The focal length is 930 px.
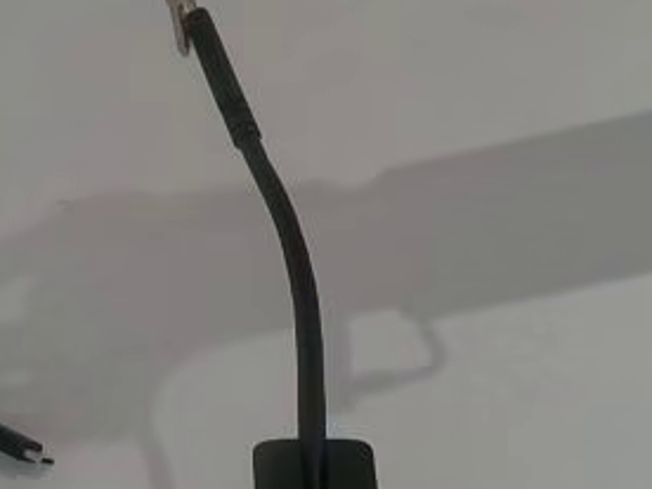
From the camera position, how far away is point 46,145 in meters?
0.37

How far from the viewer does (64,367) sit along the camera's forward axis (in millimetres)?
290

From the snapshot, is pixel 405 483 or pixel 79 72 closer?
pixel 405 483

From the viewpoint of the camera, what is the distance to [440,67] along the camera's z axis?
40.4 centimetres

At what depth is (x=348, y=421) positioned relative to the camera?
0.906 feet

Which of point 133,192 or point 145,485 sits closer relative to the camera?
point 145,485

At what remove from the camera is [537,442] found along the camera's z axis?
0.27 metres

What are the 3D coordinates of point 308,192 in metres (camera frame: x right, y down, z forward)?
(-0.007, -0.018, 0.347)

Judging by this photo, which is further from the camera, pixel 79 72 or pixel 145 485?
pixel 79 72

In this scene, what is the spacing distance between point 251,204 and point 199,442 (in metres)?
0.10

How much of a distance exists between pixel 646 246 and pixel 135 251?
0.582 feet

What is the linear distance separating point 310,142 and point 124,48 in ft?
0.34

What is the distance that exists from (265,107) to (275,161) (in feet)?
0.11

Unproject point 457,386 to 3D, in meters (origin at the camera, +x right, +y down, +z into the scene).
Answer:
(0.040, 0.044, 0.287)

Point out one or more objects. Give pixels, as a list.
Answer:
- cable (303, 282)

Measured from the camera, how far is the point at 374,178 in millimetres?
354

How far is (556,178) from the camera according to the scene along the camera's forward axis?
1.164ft

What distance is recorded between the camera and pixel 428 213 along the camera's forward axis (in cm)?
34.1
